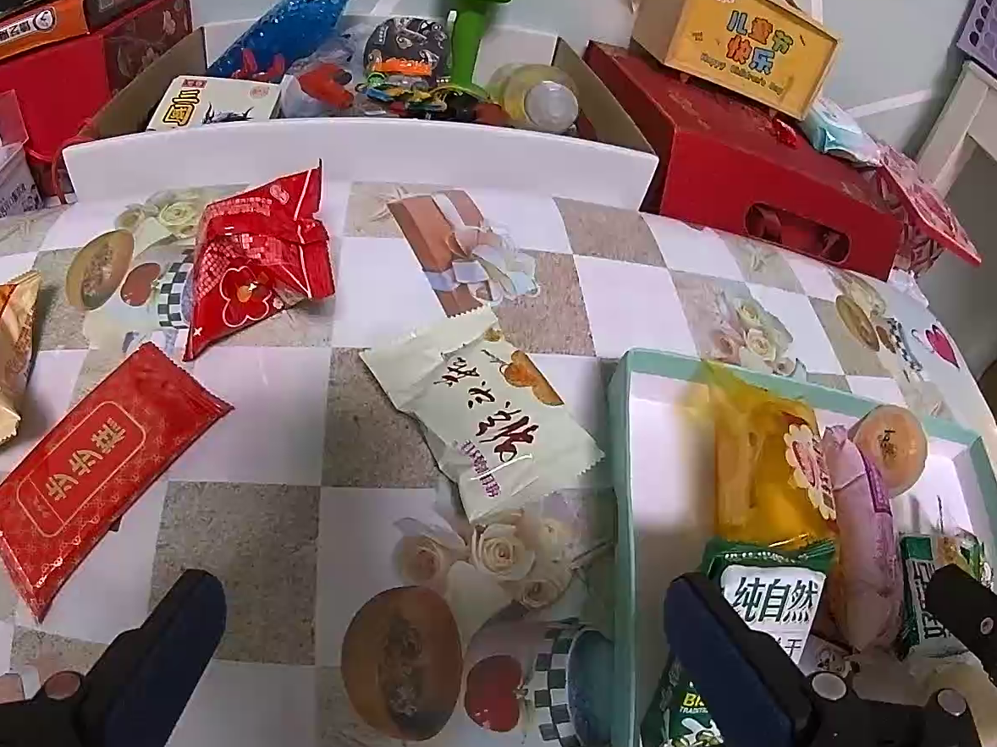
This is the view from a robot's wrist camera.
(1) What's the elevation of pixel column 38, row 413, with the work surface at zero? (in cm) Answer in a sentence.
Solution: It's 0.0 centimetres up.
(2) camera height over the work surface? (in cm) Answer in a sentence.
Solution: It's 17.7 centimetres up.
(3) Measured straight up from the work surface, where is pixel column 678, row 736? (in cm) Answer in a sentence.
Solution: It's 3.1 centimetres up.
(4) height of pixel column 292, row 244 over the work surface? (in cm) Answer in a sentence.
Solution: It's 4.5 centimetres up.
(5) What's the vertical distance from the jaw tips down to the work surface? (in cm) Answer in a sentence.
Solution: I'd estimate 4.8 centimetres.
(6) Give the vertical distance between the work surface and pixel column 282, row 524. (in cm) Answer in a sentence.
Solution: Its height is 0.0 centimetres.
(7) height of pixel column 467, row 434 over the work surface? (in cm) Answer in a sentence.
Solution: Its height is 1.7 centimetres.
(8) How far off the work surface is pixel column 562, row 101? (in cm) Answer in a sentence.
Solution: Its height is 3.2 centimetres.
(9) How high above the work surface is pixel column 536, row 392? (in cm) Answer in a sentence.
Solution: Its height is 1.9 centimetres.
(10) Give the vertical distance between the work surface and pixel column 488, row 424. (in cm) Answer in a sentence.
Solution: Its height is 1.8 centimetres.
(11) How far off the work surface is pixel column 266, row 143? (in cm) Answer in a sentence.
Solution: Its height is 2.4 centimetres.
